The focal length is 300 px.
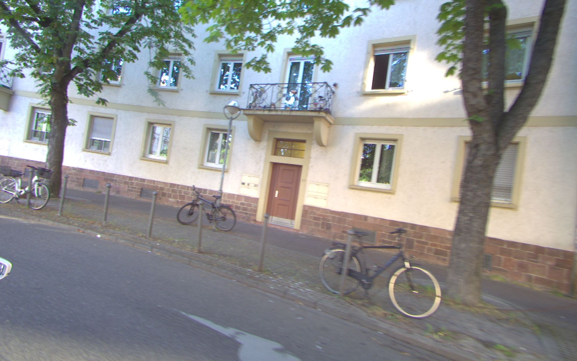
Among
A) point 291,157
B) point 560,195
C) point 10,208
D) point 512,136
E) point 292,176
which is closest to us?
point 512,136

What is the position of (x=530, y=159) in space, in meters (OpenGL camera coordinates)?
(5.99, 0.68, -7.39)

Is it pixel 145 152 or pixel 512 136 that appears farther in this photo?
pixel 145 152

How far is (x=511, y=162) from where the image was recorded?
7656 mm

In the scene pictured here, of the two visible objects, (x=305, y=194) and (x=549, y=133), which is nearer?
(x=549, y=133)

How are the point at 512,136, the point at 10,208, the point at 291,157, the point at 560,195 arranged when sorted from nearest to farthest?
the point at 512,136
the point at 560,195
the point at 10,208
the point at 291,157

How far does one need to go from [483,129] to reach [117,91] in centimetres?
1437

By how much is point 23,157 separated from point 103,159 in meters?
4.08

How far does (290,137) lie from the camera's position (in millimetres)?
10898

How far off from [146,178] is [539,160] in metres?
13.7

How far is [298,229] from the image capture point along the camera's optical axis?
10.5m

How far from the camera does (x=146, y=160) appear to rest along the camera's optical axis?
42.7 feet

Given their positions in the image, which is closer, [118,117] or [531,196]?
[531,196]

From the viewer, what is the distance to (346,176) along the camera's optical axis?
9.88 meters

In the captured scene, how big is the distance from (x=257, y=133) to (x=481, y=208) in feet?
26.1

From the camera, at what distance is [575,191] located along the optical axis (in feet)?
22.5

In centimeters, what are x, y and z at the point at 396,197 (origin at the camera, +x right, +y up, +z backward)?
(325, -26, -903)

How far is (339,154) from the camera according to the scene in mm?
10048

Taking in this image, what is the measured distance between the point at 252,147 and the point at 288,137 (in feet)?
5.06

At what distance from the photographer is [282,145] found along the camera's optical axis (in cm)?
1197

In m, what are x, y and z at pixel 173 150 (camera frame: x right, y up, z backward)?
(-5.00, 1.59, -12.73)

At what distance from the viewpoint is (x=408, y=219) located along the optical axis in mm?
8801

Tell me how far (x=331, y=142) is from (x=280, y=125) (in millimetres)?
2097
